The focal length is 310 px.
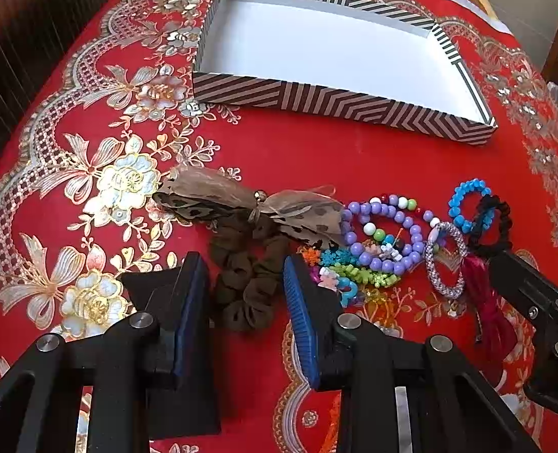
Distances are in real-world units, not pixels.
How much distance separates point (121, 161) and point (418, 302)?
26.2cm

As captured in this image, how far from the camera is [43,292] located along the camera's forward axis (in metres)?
0.18

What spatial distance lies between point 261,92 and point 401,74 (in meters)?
0.20

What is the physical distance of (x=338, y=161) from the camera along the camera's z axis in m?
0.26

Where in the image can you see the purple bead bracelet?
(386, 233)

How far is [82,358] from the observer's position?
0.216 feet

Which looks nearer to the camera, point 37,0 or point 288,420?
point 288,420

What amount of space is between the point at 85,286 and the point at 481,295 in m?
0.30

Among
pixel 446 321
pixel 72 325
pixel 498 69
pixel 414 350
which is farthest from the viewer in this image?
pixel 498 69

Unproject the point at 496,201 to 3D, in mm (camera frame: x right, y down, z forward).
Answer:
(213, -17, 251)

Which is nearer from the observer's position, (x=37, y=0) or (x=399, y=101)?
(x=399, y=101)

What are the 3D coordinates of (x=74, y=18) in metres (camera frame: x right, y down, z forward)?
(-0.375, -0.382, 0.394)

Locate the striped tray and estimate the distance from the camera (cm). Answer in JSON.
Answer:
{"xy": [348, 106], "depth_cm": 26.4}

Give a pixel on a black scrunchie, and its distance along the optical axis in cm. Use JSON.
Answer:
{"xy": [493, 228], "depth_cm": 26.2}

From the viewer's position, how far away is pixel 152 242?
0.21 meters

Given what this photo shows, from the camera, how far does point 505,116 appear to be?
351 mm

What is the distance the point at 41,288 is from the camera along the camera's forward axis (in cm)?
17.9

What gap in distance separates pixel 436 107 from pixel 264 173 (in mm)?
231

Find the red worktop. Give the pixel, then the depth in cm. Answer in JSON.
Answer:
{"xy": [297, 162], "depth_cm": 25.4}

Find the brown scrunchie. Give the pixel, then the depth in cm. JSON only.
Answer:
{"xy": [252, 278], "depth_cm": 18.7}

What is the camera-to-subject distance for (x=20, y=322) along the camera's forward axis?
0.17 m

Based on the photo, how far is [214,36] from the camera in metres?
0.30

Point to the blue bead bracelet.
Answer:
[470,205]
